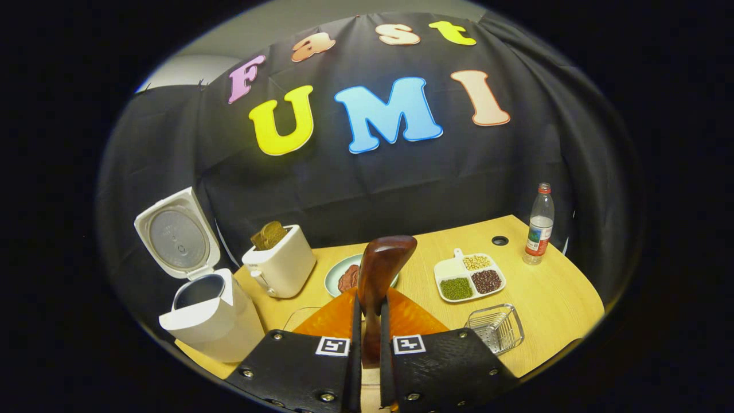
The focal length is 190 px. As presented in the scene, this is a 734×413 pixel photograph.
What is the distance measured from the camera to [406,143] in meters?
0.65

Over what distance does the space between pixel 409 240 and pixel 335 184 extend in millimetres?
680

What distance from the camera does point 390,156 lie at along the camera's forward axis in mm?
680

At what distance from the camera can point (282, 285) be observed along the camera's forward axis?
16.64 inches

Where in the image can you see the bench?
(550, 299)

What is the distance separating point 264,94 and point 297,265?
2.979ft

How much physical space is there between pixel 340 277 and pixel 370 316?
420 millimetres

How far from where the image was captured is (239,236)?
0.89m

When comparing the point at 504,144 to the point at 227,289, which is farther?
the point at 504,144

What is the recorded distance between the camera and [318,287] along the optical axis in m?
0.48

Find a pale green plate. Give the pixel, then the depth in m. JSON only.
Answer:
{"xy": [338, 274], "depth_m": 0.515}

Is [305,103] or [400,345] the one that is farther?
[305,103]

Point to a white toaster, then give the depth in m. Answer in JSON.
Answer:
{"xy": [281, 267], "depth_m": 0.418}

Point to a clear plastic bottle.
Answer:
(539, 226)

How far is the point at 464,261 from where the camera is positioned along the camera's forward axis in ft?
1.38

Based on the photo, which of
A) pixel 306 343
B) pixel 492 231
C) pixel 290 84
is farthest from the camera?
pixel 290 84

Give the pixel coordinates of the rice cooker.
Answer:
(209, 318)

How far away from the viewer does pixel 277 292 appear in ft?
1.39

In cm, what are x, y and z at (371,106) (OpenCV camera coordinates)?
(1.1, -45.9, 62.6)

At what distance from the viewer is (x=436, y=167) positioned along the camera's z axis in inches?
26.04

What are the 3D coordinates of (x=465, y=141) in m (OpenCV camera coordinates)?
(0.376, -0.300, 0.602)

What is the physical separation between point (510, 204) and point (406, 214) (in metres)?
0.48

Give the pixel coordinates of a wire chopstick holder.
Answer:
(499, 327)
